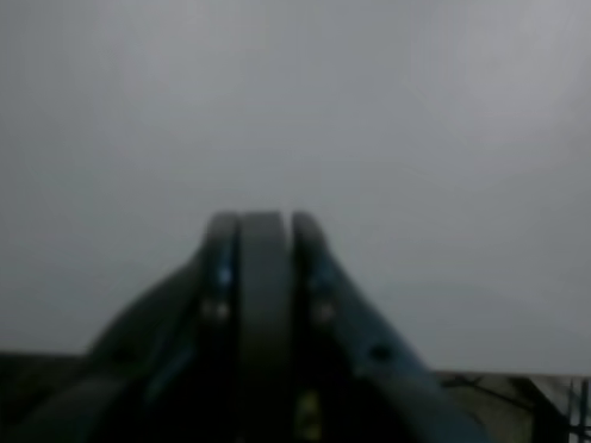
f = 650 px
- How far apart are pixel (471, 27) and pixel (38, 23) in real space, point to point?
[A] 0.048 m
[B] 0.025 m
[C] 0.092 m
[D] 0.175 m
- [C]
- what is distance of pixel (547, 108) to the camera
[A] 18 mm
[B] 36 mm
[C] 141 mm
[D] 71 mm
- [C]
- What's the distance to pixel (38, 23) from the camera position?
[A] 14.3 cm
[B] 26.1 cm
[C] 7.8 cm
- [A]
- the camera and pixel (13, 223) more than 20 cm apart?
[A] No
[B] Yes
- [A]
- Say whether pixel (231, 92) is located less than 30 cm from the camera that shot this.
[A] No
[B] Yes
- [B]
